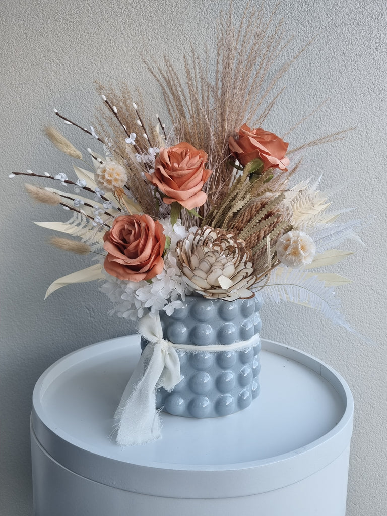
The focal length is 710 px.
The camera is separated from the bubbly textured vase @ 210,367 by 0.853 m.
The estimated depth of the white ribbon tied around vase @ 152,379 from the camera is 0.823 m.
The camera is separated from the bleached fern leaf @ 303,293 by 0.835 m.
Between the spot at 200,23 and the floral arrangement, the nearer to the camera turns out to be the floral arrangement.
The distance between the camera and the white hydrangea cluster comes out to 0.802 m.
